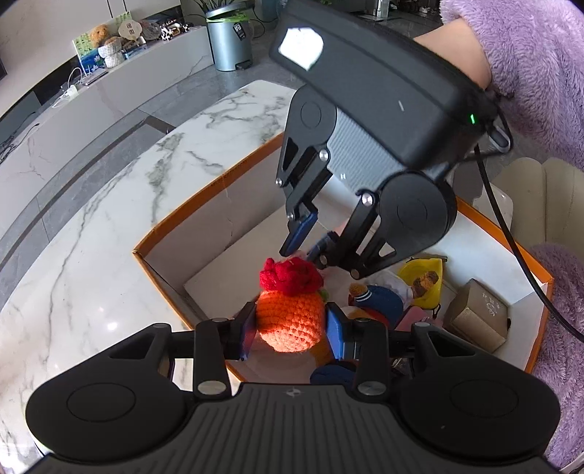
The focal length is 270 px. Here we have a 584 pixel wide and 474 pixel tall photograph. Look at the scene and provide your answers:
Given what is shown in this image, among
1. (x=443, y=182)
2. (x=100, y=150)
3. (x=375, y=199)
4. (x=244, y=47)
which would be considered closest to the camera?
(x=443, y=182)

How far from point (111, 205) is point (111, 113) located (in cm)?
128.8

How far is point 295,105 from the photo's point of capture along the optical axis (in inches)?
6.25

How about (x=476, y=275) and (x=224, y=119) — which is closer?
(x=476, y=275)

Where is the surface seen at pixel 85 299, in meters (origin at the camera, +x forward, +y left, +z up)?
(0.269, 0.263, -0.072)

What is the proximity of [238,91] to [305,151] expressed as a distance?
1.398 ft

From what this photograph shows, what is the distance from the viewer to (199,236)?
232 millimetres

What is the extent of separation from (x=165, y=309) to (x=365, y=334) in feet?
0.78

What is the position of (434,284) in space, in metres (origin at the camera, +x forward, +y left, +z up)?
(0.224, -0.131, -0.038)

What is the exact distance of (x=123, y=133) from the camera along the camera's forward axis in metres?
1.15

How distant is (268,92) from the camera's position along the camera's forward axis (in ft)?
1.57

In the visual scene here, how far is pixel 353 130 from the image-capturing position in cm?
13.7

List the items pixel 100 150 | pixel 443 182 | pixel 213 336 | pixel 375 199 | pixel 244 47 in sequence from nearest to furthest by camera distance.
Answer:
pixel 213 336 < pixel 443 182 < pixel 375 199 < pixel 100 150 < pixel 244 47

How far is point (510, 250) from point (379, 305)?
0.446 ft

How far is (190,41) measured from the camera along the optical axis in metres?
1.26

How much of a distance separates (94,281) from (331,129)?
32.9cm

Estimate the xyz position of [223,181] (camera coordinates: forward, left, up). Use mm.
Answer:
(217, 57, 51)

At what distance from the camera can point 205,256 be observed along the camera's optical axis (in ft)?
0.84

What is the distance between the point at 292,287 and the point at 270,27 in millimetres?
2609

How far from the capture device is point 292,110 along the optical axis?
162 mm

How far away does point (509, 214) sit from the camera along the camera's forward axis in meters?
0.32

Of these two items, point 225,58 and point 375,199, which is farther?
point 225,58
